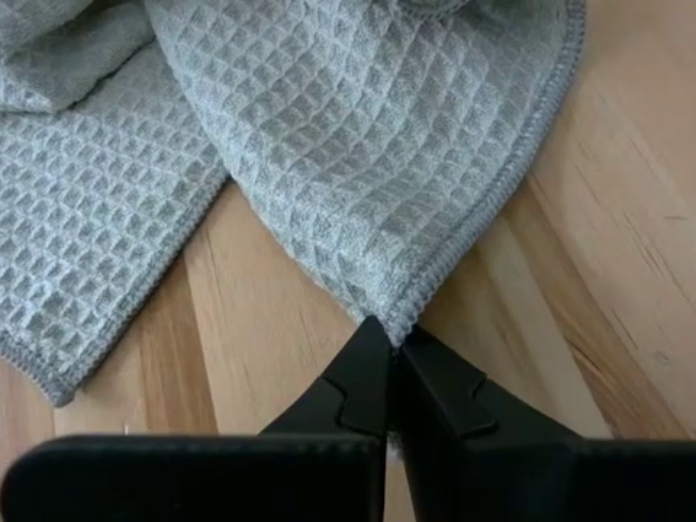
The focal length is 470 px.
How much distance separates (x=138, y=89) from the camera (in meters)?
0.157

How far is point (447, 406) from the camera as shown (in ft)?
0.213

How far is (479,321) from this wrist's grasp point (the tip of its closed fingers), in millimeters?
24

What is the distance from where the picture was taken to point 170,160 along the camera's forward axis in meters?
0.143

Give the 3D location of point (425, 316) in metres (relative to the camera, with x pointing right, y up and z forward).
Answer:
(0.020, -0.014, 0.119)

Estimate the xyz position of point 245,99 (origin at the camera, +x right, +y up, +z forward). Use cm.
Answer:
(-3.0, 4.7, 13.7)

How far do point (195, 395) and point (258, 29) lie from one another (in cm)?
11.2

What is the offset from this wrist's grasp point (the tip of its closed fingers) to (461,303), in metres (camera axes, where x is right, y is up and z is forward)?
(0.019, 0.010, 0.009)

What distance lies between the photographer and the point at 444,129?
132mm

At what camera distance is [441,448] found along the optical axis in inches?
2.58

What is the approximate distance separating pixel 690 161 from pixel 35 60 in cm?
19.7

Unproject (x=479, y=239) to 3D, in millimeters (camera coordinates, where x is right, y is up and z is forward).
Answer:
(35, 6, 124)

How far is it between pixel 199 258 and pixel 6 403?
0.064 meters

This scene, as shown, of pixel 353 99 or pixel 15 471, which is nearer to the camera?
pixel 15 471

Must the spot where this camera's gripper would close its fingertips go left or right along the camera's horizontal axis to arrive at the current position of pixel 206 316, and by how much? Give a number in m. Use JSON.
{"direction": "left", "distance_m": 0.048}

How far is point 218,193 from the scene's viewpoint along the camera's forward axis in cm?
13.9

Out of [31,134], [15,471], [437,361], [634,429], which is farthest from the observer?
[31,134]

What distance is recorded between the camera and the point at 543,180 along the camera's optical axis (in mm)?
127

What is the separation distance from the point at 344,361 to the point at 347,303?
0.036 m

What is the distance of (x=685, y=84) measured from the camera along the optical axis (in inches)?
5.17

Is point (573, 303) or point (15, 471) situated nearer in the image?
point (15, 471)

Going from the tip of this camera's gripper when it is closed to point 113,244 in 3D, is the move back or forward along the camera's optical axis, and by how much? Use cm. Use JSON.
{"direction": "forward", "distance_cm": 2.5}

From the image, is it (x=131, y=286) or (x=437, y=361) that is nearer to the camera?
(x=437, y=361)

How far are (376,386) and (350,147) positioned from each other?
0.078m

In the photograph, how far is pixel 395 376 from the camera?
8.8 cm

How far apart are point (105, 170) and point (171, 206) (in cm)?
2.8

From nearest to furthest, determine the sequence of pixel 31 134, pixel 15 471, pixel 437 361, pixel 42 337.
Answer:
1. pixel 15 471
2. pixel 437 361
3. pixel 42 337
4. pixel 31 134
